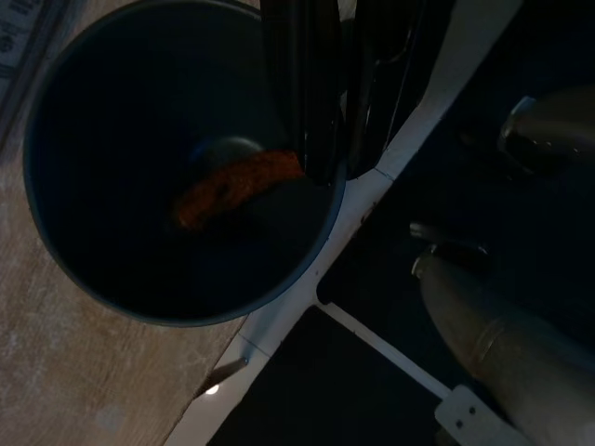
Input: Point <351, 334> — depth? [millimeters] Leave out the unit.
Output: 904
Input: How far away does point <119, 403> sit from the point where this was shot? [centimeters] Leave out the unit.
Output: 23.6
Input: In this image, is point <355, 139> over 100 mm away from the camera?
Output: no
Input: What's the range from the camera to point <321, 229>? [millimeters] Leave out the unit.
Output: 110
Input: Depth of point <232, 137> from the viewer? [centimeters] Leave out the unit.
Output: 17.4
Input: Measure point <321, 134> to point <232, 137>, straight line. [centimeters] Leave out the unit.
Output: 10.4
